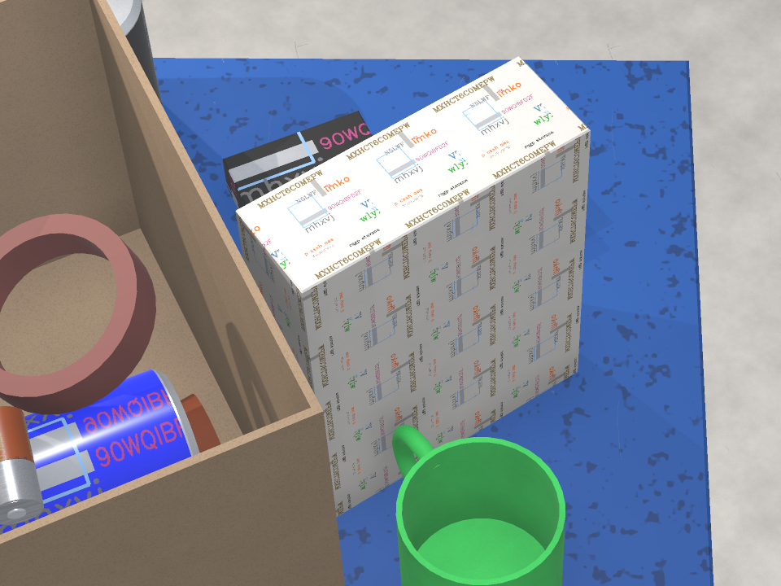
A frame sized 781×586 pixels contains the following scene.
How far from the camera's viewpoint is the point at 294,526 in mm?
1017

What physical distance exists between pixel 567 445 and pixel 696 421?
7.3cm

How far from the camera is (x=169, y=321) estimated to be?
49.06 inches

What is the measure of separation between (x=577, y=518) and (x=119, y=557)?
0.967 ft

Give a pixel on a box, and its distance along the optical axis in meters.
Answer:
[430,270], 1.049 meters

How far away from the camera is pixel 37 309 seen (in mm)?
1255

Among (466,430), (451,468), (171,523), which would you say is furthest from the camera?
(466,430)

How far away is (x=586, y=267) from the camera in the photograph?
4.134 ft

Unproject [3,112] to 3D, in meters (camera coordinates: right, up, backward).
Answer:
(-0.207, 0.096, -1.161)

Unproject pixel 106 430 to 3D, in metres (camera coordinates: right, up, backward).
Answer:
(-0.137, -0.067, -1.050)

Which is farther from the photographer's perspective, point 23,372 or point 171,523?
point 23,372

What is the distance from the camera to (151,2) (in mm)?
2566

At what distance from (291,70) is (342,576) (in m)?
0.398

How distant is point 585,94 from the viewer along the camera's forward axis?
133.5 centimetres

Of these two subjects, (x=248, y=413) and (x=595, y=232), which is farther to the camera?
(x=595, y=232)

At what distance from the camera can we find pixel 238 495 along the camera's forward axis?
974 millimetres

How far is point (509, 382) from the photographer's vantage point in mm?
1179

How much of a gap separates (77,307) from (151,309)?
0.204 metres

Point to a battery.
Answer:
(17, 470)
